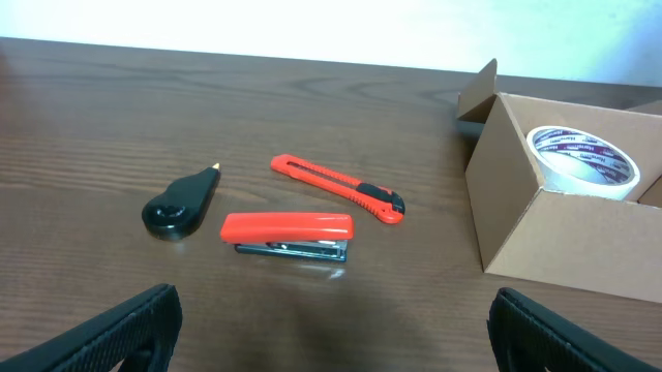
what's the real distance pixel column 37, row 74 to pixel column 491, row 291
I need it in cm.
63.8

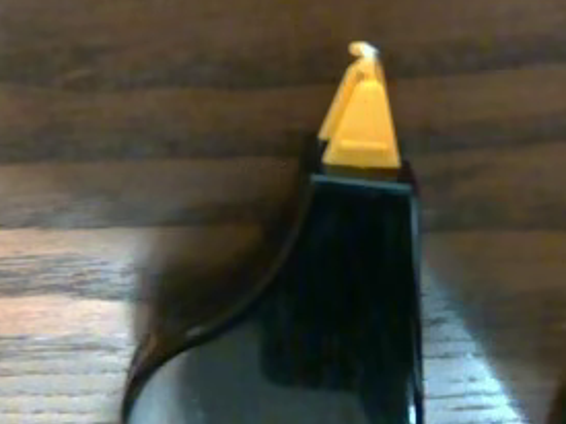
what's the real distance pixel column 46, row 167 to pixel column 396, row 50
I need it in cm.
4.5

